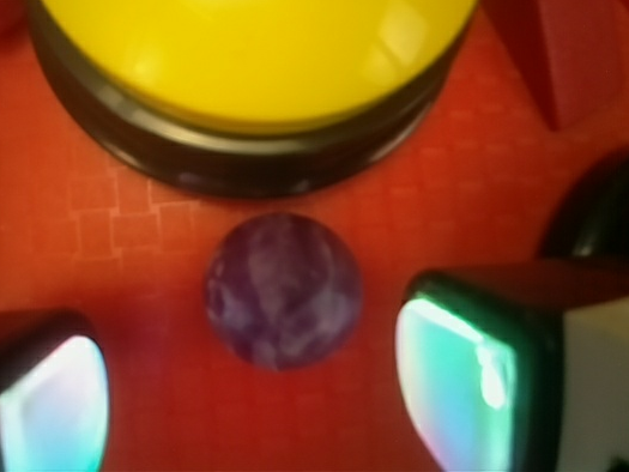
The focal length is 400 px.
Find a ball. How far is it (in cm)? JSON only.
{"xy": [283, 288], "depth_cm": 5.8}
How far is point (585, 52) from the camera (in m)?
0.087
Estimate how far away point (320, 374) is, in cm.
8.2
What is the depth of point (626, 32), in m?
0.099
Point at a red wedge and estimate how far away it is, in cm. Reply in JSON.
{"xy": [558, 17], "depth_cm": 8.2}
